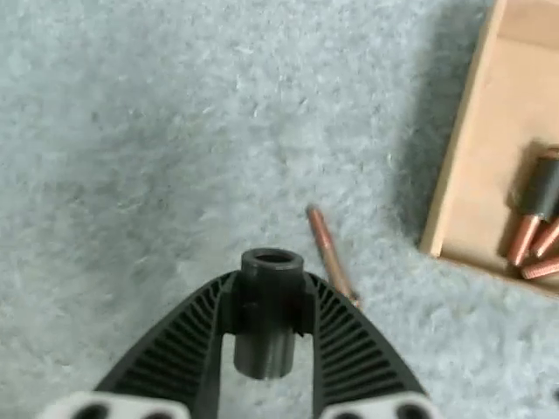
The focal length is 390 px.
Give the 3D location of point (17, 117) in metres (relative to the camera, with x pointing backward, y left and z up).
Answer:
(-0.322, 0.223, 0.076)

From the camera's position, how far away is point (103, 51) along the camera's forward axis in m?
0.313

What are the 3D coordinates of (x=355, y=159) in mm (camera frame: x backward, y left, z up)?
(-271, -45, 35)

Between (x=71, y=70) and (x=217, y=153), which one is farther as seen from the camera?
(x=71, y=70)

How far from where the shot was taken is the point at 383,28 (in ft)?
0.907

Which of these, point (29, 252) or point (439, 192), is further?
point (29, 252)

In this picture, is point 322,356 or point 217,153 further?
point 217,153

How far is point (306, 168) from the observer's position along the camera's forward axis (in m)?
0.276

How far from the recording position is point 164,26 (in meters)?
0.306

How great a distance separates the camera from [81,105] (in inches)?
12.29

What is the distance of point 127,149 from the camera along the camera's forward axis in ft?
0.989

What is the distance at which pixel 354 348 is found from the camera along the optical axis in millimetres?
93

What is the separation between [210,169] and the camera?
0.947 feet

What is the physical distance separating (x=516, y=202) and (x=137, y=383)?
0.247 meters

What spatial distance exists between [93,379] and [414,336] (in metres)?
0.228

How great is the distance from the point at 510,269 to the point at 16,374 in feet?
1.180

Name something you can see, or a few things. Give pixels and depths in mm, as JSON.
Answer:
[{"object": "cardboard box", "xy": [463, 148], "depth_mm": 223}, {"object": "dark sleeve", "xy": [265, 318], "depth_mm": 117}]

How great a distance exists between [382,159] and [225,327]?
0.188 meters
